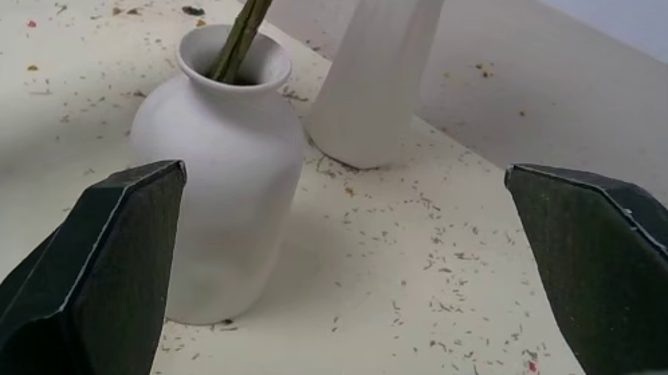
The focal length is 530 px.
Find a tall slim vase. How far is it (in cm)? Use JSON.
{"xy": [358, 123], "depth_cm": 36.1}
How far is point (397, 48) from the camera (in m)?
0.334
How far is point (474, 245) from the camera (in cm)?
36.1
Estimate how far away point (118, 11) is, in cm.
47.8
